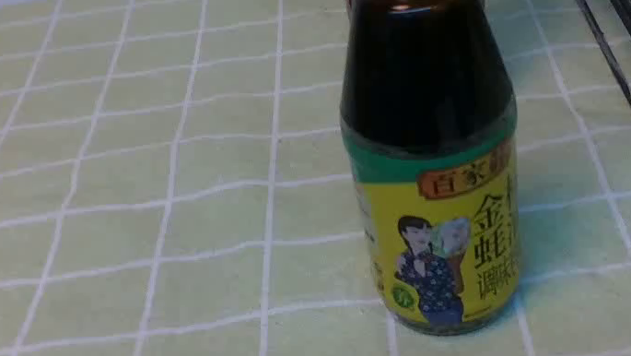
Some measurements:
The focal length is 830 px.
Operator: What's the extra depth of the spot at (564, 286) beyond the spot at (507, 184)?
Robot: Roughly 4.2 centimetres
Operator: At what distance from the camera does the spot at (361, 2) appear?
Robot: Roughly 23.1 centimetres
Operator: Say the depth of the short bottle @ (434, 137).
Robot: Roughly 23.7 centimetres
Operator: Distance, the short bottle @ (434, 137) to the spot at (543, 340)?
Robot: Roughly 9.6 centimetres
Operator: If you measured straight from the spot at (566, 243) to the spot at (361, 2) with a ruler, what would you get?
Robot: Roughly 14.3 centimetres
Operator: If I'm looking through this camera, how far away is the spot at (204, 112)?
Robot: Roughly 43.9 centimetres
